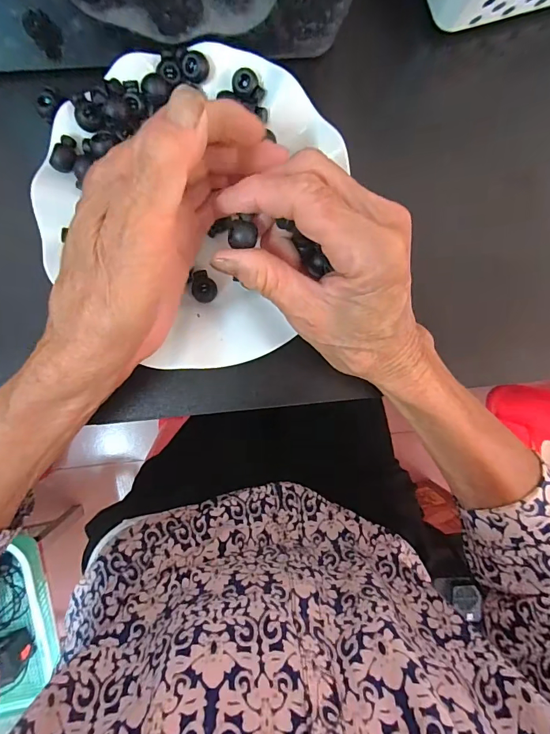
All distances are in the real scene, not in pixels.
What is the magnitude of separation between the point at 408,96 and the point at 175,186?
0.857 ft

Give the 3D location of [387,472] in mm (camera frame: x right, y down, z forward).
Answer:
(122, 115, 454)

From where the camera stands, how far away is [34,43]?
25.4 centimetres

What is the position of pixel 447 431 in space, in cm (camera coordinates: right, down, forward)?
(10.0, 3.7, 24.1)

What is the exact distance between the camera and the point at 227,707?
0.647 feet

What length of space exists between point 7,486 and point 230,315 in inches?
5.91

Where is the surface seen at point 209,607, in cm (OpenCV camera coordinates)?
(-4.2, 15.3, 26.5)

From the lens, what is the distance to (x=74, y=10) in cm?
21.7

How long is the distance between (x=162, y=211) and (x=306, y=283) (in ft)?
0.245

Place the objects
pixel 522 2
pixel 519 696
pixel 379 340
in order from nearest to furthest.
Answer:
pixel 379 340 < pixel 519 696 < pixel 522 2

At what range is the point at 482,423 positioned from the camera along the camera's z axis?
24.9 cm

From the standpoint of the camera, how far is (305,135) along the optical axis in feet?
0.837

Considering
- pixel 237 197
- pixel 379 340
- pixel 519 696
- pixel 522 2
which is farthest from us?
pixel 522 2

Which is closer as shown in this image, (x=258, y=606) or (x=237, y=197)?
(x=237, y=197)

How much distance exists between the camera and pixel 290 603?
0.273 m

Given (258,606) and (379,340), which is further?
(258,606)

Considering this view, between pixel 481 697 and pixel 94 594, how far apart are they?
0.292 m

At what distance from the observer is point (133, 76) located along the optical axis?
237 mm

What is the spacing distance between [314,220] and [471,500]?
8.38 inches

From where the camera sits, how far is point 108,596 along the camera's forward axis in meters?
0.337

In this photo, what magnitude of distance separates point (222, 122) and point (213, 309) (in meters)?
0.107

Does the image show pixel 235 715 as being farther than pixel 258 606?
No

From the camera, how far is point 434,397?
0.753 ft
